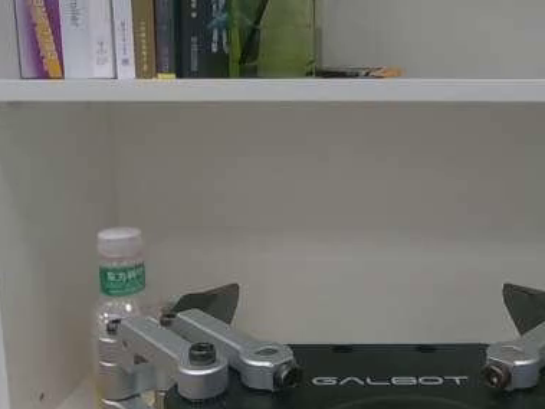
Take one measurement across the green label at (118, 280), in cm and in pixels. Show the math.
Actual size ≈ 3.8 cm
Opposite edges: (101, 282), (144, 279)
Size in the image = sqrt((144 - 101)^2 + (282 - 279)^2) = 43 px
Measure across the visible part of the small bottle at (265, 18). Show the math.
Actual size ≈ 9.2 cm
Opposite edges: (229, 18), (319, 18)
Size in the image = 319 - 229 = 90 px
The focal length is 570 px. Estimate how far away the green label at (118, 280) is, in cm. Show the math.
Distance from the camera = focal length * actual size / size in the image = 570 * 3.8 / 43 = 50.4 cm
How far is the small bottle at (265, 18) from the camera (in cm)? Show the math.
Distance from the camera = focal length * actual size / size in the image = 570 * 9.2 / 90 = 58.3 cm
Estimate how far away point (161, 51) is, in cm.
52.1
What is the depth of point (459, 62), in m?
0.694
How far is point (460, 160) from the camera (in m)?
0.711
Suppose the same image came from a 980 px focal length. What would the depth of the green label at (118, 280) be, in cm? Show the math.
Distance from the camera = focal length * actual size / size in the image = 980 * 3.8 / 43 = 86.6 cm
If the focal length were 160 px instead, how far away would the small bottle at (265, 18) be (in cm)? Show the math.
Distance from the camera = focal length * actual size / size in the image = 160 * 9.2 / 90 = 16.4 cm
